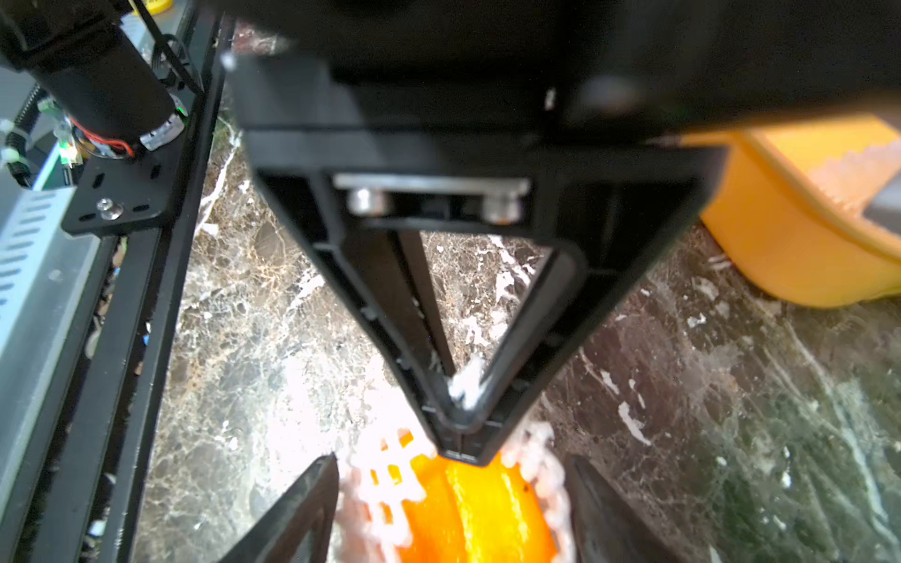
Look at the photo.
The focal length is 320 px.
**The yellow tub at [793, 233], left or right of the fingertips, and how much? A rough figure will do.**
7 inches right

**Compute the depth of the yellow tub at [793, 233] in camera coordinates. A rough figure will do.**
about 6 inches

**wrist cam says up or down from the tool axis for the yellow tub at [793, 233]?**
up

